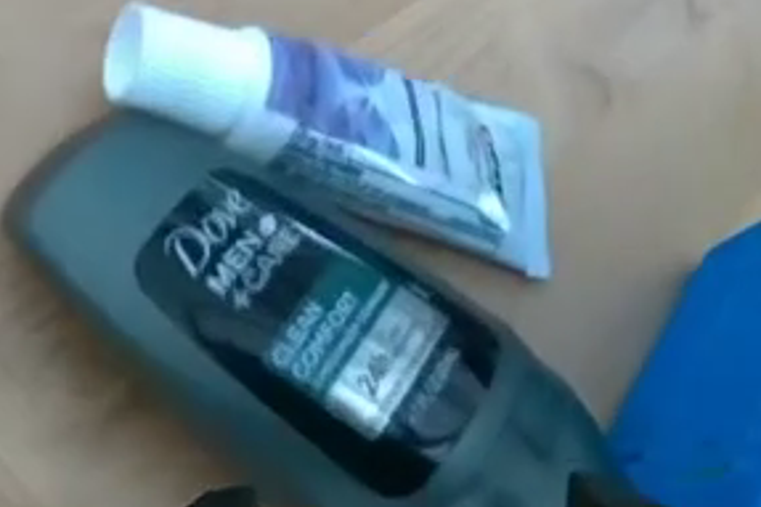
Turned a quarter turn clockwise, would the dark bottle at (322, 410) sit above the white cap at (184, 67) in the picture? No
Starting a slow downward pan at the top of the picture, which would a viewer see before the other: the white cap at (184, 67) or the dark bottle at (322, 410)? The white cap
Zoomed in at the top of this image and scrolling down, which of the dark bottle at (322, 410) or the white cap at (184, 67) comes into view first? The white cap
To have a horizontal scan of the image reach the dark bottle at (322, 410) before the white cap at (184, 67), should it begin at the left or right edge? Right
